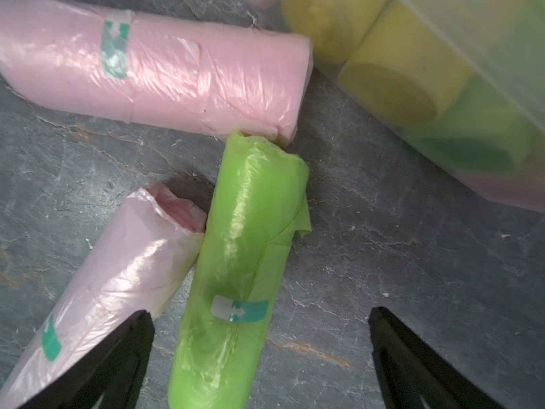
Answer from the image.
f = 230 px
Measured sideways from the fingers, the position of the yellow roll @ [405, 75] is 2.6 inches right.
The along-axis distance from the fingertips to the yellow roll @ [405, 75] works out to 2.1 inches.
Distance from the claw tips to the green roll @ [260, 209] is estimated at 1.9 inches.
Measured from the fingertips, the pink roll @ [207, 78] is 4.1 inches away.
